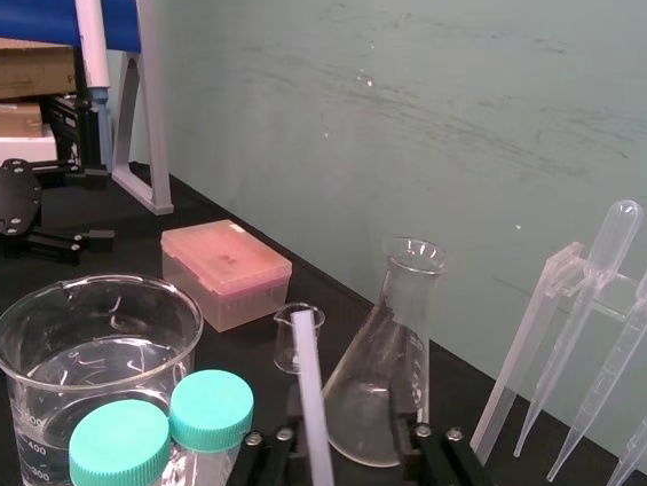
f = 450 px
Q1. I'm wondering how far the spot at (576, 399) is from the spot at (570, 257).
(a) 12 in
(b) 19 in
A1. (b)

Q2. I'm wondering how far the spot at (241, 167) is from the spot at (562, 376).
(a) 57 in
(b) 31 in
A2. (b)

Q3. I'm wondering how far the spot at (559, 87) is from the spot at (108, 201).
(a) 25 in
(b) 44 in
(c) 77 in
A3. (a)

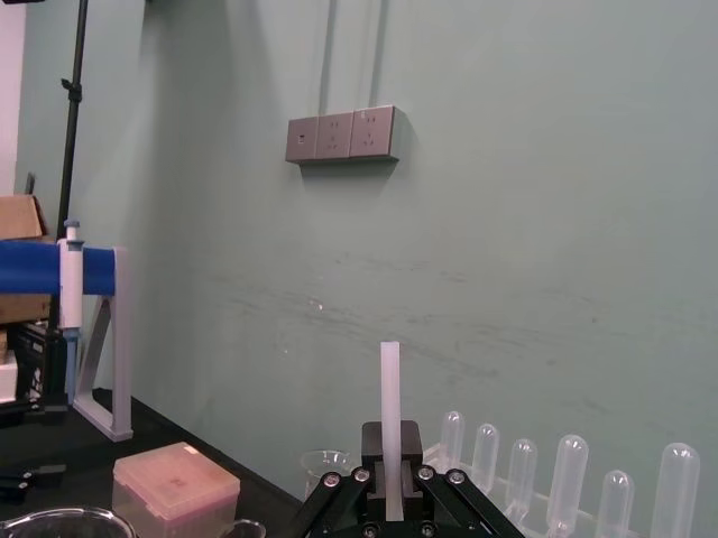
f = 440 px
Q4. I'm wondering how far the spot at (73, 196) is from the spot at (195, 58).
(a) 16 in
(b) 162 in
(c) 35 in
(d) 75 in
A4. (c)

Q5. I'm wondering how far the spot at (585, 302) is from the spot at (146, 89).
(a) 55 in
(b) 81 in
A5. (a)

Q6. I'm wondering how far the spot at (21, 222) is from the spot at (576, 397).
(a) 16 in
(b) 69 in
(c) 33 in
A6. (b)

